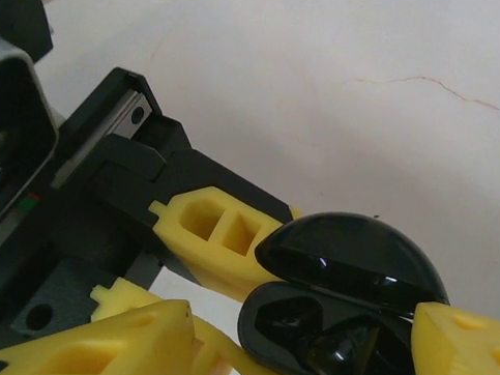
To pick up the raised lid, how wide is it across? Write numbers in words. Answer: two centimetres
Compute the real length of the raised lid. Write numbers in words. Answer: four centimetres
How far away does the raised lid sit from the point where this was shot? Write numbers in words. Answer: nine centimetres
